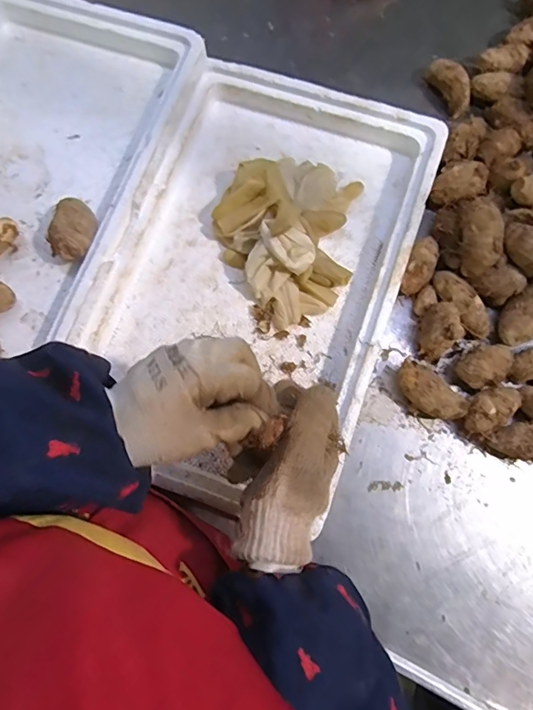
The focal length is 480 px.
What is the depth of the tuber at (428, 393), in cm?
50.0
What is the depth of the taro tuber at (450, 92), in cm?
58.0
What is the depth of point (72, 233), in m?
0.51
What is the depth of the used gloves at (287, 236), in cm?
51.5
